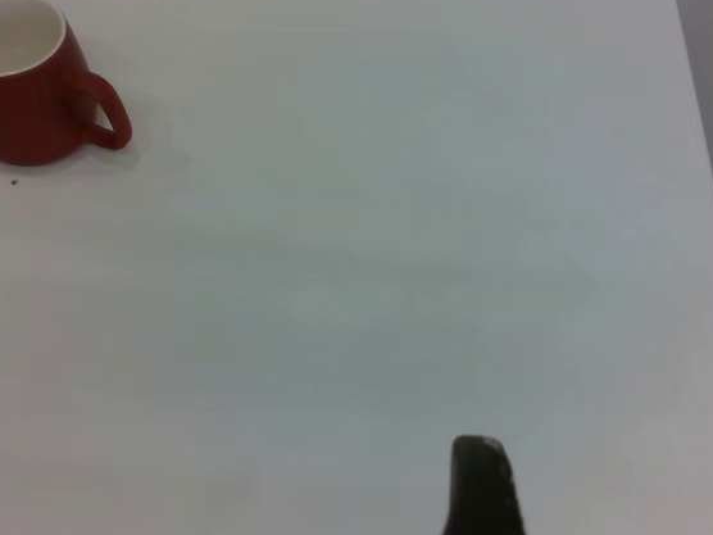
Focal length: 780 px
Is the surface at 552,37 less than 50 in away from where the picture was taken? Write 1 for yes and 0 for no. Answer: 1
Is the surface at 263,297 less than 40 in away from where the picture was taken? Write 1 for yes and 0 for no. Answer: 1
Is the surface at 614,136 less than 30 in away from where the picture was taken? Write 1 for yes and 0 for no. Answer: 1
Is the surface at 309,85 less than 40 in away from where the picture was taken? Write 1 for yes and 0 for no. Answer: 1
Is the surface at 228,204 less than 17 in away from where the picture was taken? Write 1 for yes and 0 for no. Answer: 0
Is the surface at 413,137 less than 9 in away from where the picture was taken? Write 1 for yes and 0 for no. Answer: 0
